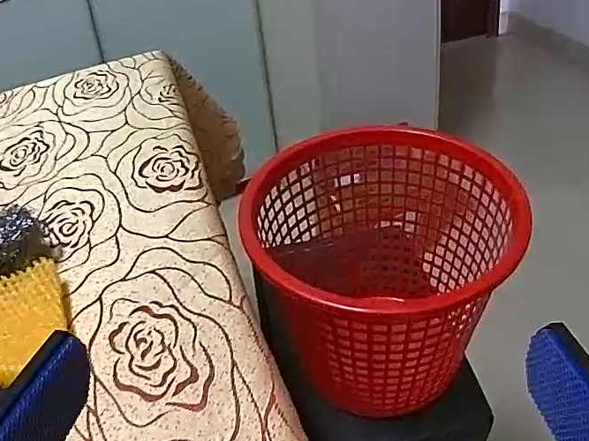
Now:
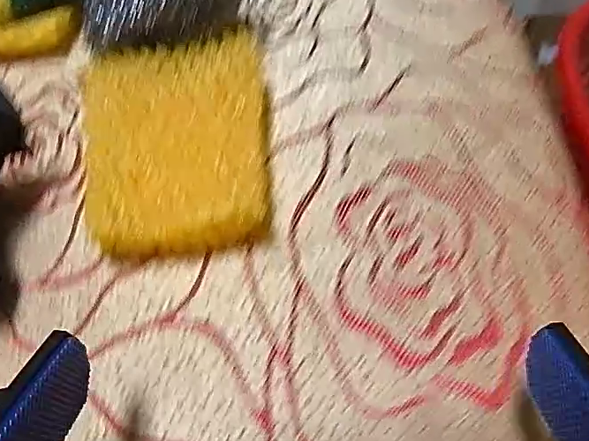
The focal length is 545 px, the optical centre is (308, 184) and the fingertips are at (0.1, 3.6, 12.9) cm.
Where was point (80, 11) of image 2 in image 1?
out of view
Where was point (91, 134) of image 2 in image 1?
out of view
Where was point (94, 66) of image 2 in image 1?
out of view
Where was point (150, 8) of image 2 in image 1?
out of view
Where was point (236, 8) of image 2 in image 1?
[39, 240]
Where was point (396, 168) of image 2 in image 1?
[138, 310]
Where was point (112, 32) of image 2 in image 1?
out of view
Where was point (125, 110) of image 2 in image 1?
out of view
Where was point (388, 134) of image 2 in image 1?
[132, 292]
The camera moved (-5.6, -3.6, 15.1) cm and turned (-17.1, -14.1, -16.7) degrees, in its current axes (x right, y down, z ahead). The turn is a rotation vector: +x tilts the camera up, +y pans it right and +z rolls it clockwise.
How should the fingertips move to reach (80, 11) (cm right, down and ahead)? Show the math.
Match in image 1: out of view, so can't triangulate
Depth ≈ 23.3 cm
Right of the camera ≈ -10.8 cm
Down from the camera ≈ -8.2 cm
Offset = (right, down, depth) − fingertips = (-10.8, -8.2, 23.3) − (0.1, 3.6, 12.9) = (-10.9, -11.8, 10.4) cm
Would the fingertips close on that exact spot? no
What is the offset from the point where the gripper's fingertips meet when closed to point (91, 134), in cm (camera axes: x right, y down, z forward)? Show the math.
Match in image 1: out of view, so can't triangulate
Depth ≈ 17.0 cm
Right of the camera ≈ -7.2 cm
Down from the camera ≈ -1.7 cm
Offset = (right, down, depth) − fingertips = (-7.2, -1.7, 17.0) − (0.1, 3.6, 12.9) = (-7.3, -5.3, 4.1) cm
Would the fingertips close on that exact spot? no
